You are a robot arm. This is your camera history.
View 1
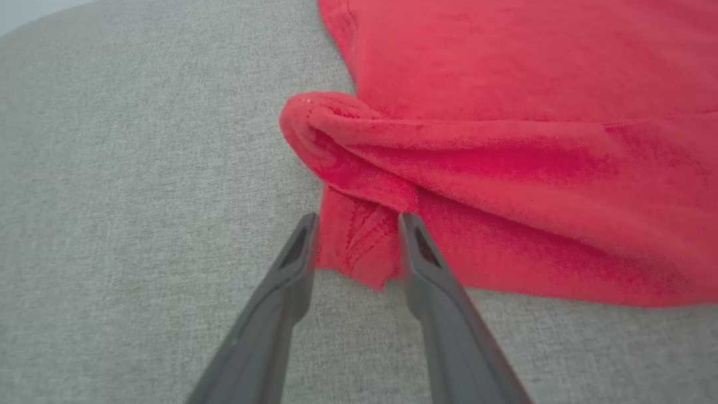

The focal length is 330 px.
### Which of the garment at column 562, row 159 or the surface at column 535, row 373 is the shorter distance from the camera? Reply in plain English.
The surface at column 535, row 373, by the look of it.

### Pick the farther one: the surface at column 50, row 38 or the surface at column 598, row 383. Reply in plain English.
The surface at column 50, row 38 is farther.

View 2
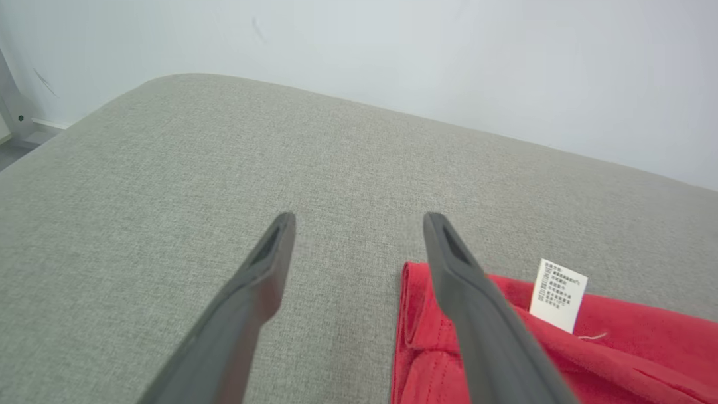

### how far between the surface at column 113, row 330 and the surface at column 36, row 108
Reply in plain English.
Approximately 796 mm.

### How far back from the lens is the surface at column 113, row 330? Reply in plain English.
About 157 mm from the camera.

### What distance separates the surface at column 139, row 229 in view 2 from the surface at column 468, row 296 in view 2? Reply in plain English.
Best guess: 206 mm.

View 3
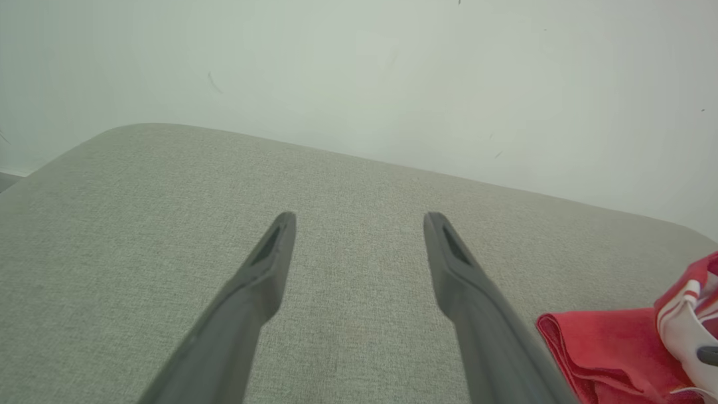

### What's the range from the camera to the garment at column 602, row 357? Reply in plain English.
The depth is 230 mm.

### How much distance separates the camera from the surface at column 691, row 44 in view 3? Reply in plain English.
I'd say 564 mm.

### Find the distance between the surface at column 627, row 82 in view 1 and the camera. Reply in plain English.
Somewhere near 150 mm.

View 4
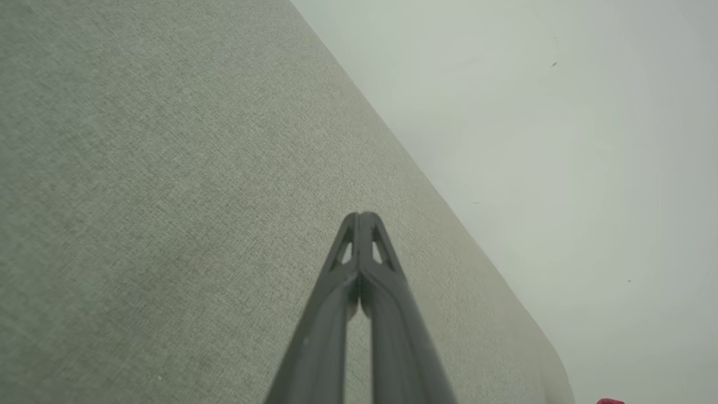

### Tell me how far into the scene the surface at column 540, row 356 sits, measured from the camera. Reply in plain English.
About 494 mm.

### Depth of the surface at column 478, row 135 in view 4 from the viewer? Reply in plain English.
It's 605 mm away.

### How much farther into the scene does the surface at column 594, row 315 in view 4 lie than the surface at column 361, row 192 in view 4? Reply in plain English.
540 mm.

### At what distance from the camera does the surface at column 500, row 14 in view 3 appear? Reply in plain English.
Approximately 529 mm.

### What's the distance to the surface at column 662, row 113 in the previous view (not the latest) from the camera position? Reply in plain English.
It's 628 mm away.

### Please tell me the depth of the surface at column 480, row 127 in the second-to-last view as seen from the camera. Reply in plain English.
It's 633 mm away.

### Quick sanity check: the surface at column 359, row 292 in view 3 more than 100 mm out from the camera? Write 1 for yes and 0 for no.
1

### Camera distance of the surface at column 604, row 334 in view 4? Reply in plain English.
Somewhere near 846 mm.

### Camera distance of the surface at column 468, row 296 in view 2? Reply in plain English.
About 74 mm.

